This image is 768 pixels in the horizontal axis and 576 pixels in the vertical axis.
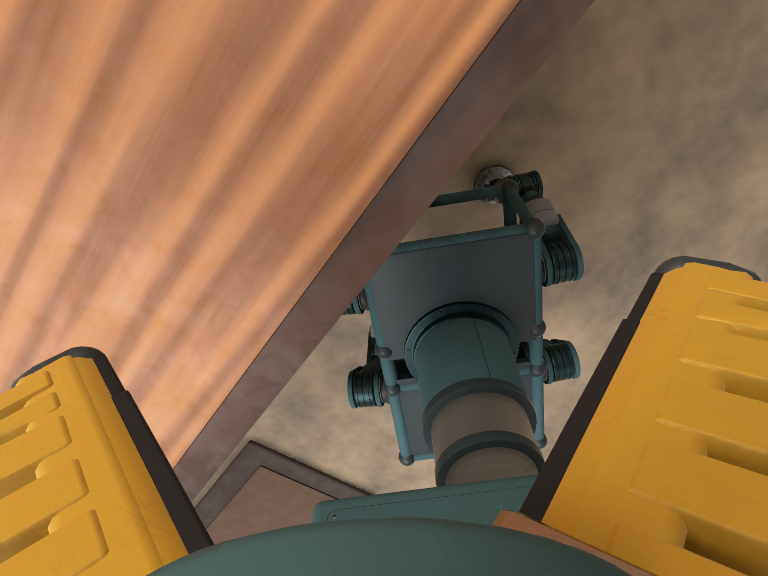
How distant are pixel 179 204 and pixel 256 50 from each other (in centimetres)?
13.8

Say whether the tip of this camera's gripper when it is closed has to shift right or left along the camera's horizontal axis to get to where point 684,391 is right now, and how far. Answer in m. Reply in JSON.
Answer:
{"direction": "right", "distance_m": 0.042}

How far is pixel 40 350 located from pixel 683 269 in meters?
0.561

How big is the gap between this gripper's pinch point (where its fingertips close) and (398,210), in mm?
323

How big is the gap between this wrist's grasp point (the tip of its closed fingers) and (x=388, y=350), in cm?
79.8

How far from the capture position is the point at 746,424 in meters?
0.066

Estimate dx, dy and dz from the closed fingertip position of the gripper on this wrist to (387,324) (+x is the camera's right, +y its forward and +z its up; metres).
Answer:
(0.007, 0.768, -0.045)

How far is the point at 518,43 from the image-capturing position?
36.7 cm

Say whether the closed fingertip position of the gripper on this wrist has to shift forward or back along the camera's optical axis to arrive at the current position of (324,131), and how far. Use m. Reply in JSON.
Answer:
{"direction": "forward", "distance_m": 0.284}

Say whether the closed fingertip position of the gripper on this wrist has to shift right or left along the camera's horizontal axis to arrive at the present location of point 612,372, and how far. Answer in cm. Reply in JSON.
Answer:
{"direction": "right", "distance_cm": 3.6}

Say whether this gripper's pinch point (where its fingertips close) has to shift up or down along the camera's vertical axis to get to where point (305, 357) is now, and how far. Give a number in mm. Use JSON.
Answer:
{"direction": "down", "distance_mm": 51}

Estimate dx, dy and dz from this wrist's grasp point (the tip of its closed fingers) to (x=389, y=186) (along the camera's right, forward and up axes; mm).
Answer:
(5, 302, 97)

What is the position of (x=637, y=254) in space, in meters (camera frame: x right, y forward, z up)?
(0.668, 1.388, 0.088)

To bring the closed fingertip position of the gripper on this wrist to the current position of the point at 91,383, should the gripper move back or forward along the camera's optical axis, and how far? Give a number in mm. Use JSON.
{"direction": "back", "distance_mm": 18}

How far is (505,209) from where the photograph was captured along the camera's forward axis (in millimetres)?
972

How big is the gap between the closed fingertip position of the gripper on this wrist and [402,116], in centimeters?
31.5

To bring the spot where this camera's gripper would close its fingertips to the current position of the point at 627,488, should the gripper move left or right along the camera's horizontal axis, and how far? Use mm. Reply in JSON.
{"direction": "right", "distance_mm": 30}

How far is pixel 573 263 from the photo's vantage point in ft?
2.970

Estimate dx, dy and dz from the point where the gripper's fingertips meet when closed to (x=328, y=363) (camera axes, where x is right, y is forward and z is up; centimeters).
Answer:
(-16.3, 144.1, -20.7)

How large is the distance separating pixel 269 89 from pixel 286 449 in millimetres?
1534
